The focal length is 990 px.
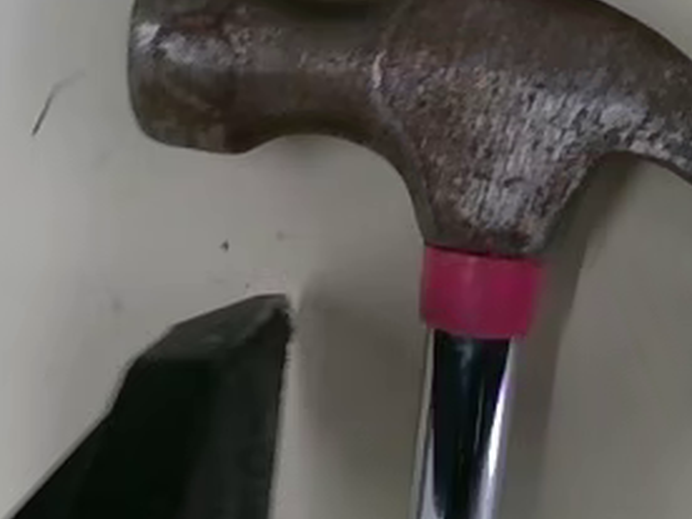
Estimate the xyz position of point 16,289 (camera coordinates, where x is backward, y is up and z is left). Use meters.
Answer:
(-0.110, -0.003, 0.035)

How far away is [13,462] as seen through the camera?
112 mm

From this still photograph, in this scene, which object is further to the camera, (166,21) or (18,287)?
(18,287)

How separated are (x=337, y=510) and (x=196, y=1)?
0.06 metres

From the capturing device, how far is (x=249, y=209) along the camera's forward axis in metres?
0.11

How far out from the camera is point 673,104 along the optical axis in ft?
0.29

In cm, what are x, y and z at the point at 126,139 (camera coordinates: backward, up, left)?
(-10.6, 1.3, 2.3)

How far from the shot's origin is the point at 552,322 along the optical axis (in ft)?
0.33

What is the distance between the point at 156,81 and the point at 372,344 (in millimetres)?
35

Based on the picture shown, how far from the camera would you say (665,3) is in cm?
9.5

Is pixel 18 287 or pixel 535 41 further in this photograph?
pixel 18 287

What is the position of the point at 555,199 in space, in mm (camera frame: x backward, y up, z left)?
(-90, 5, -19)

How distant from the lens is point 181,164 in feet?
0.35

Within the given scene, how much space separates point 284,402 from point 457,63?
4.2 centimetres

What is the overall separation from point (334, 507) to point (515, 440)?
0.069 ft

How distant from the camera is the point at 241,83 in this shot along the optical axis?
0.09 m

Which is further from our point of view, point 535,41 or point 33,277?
point 33,277

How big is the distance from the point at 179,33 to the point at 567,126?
3.6 cm

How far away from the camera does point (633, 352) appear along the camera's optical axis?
0.10 meters

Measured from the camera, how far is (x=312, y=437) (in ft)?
0.35
